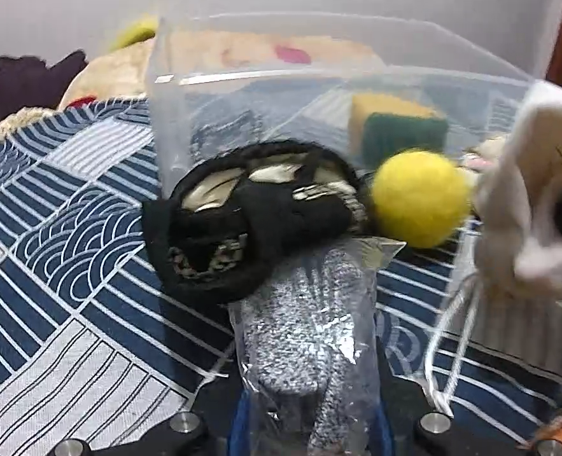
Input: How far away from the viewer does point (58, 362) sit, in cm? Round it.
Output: 14 centimeters or so.
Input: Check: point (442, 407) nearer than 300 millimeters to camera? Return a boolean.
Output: True
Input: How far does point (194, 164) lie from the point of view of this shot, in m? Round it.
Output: That's 0.21 meters.
